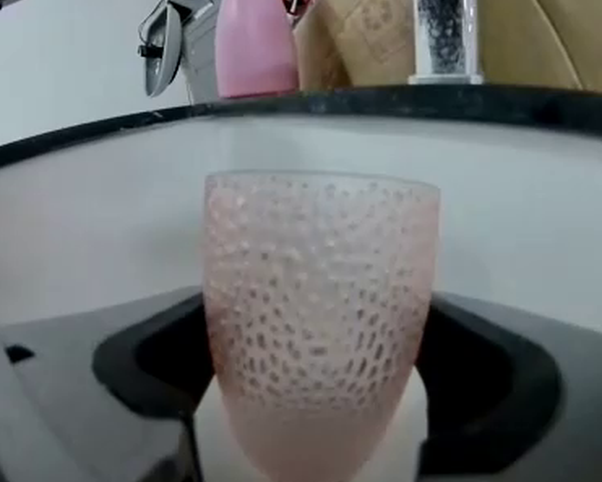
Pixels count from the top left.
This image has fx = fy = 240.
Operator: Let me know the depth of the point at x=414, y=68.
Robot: 0.154 m.
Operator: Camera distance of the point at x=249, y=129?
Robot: 0.194 m.
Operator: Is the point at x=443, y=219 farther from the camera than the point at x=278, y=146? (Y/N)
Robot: N.
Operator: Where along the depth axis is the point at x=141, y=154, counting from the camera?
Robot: 0.195 m.
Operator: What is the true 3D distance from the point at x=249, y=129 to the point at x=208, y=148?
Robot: 0.063 m.
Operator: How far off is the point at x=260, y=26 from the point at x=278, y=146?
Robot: 0.112 m.
